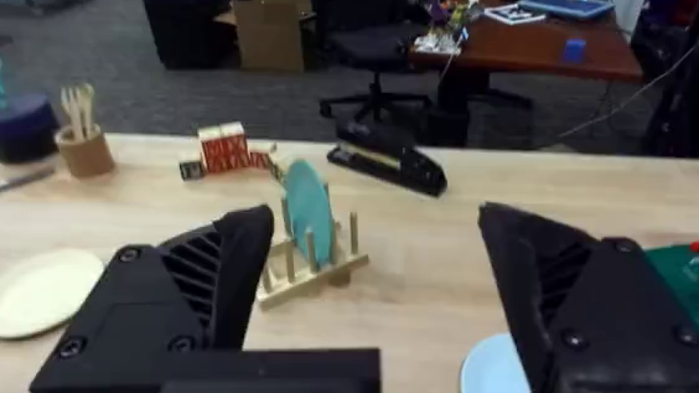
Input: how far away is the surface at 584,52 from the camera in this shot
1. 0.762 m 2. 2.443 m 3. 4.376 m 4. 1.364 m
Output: 4
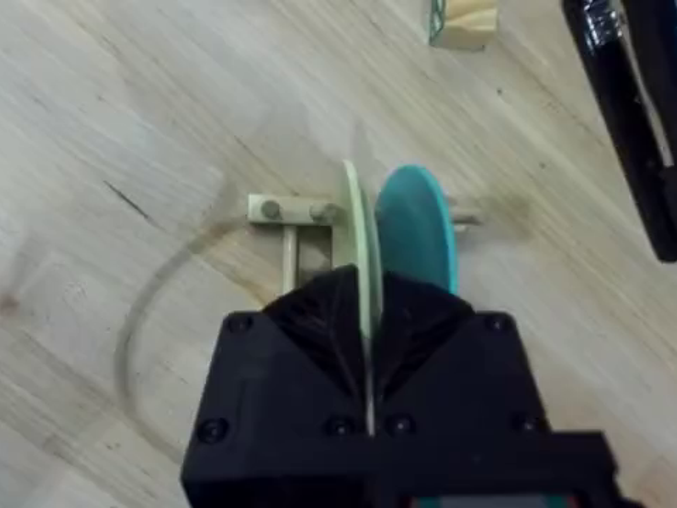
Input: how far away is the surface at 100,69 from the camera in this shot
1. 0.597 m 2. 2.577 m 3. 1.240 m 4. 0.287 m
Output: 4
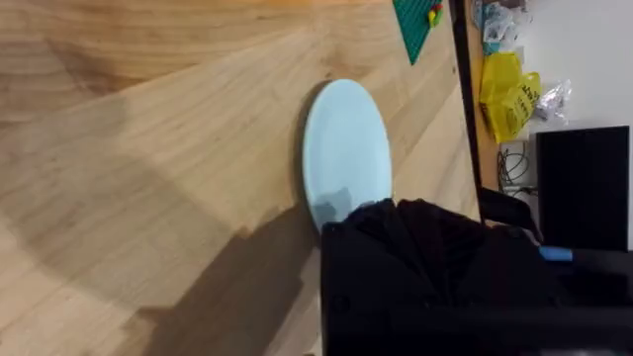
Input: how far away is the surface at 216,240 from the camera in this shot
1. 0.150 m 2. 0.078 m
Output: 1
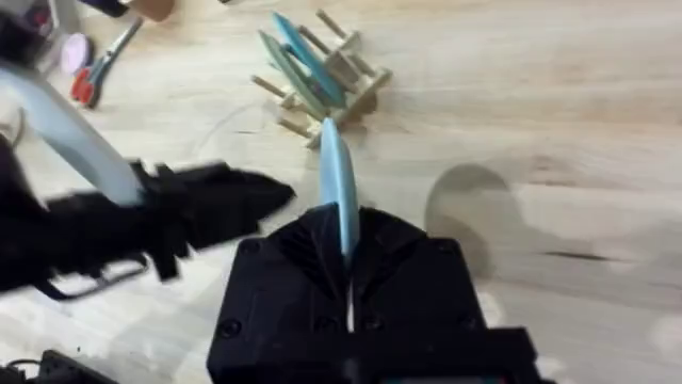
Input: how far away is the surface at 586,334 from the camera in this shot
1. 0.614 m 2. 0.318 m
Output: 2
